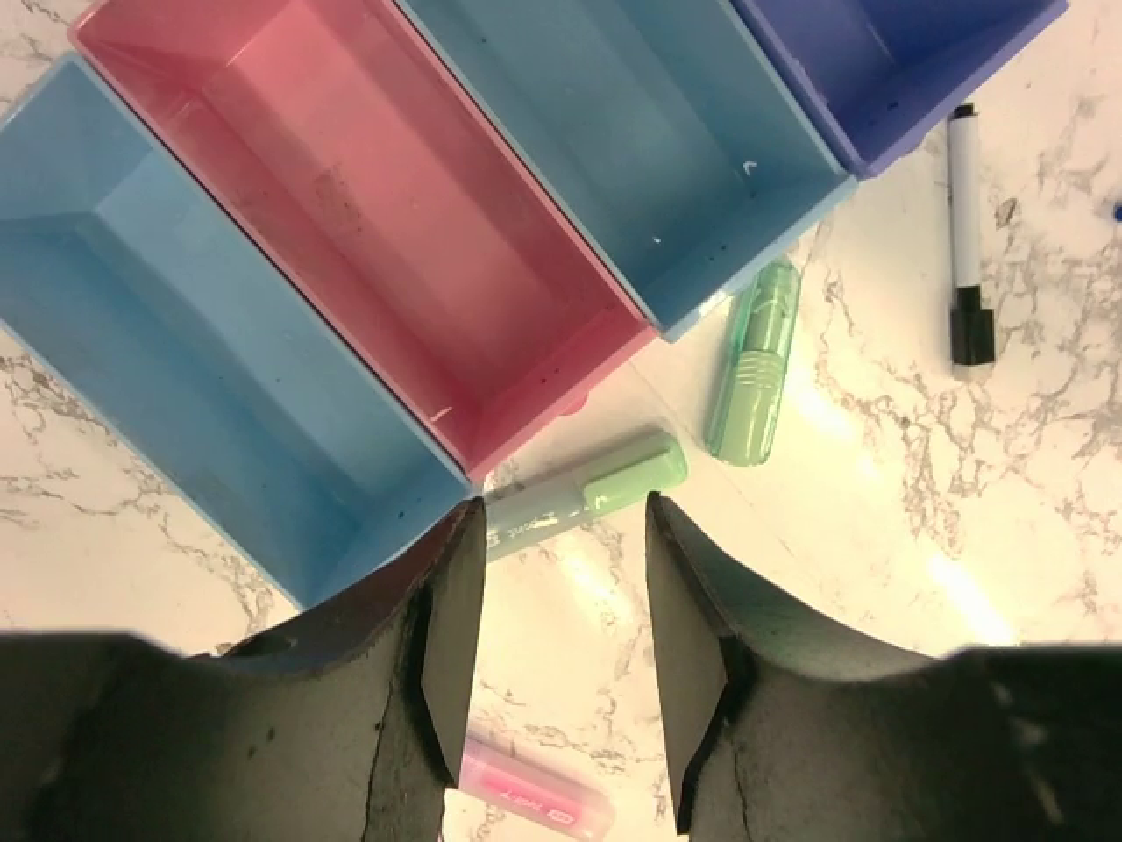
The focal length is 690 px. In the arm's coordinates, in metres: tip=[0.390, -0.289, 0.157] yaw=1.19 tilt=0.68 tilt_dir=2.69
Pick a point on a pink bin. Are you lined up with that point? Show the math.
Pink bin: at (312, 113)
Spot straight below the gripper: (549, 400)
Gap right in the image ~ -0.087 m
Gap up in the image ~ 0.112 m
Image right, in the arm's axes = (cos(yaw), sin(yaw)) = (cos(1.19), sin(1.19)) = (0.372, 0.928)
Image up, in the arm's axes = (-sin(yaw), cos(yaw)) = (-0.928, 0.372)
Move = gap right * image right + gap up * image up = -0.087 * (0.372, 0.928) + 0.112 * (-0.928, 0.372) = (-0.136, -0.039) m
Target = tip + move = (0.390, -0.289) + (-0.136, -0.039) = (0.254, -0.328) m
Distance to move = sqrt((-0.136)**2 + (-0.039)**2) = 0.141 m
Lined up (within 0.02 m)? 0.141 >= 0.02, so no
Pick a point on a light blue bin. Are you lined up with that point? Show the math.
Light blue bin: at (649, 109)
Spot straight below the gripper: (549, 400)
Gap right in the image ~ 0.040 m
Gap up in the image ~ 0.114 m
Image right, in the arm's axes = (cos(yaw), sin(yaw)) = (cos(1.19), sin(1.19)) = (0.372, 0.928)
Image up, in the arm's axes = (-sin(yaw), cos(yaw)) = (-0.928, 0.372)
Move = gap right * image right + gap up * image up = 0.040 * (0.372, 0.928) + 0.114 * (-0.928, 0.372) = (-0.091, 0.080) m
Target = tip + move = (0.390, -0.289) + (-0.091, 0.080) = (0.299, -0.209) m
Distance to move = sqrt((-0.091)**2 + 0.080**2) = 0.121 m
Lined up (within 0.02 m)? 0.121 >= 0.02, so no
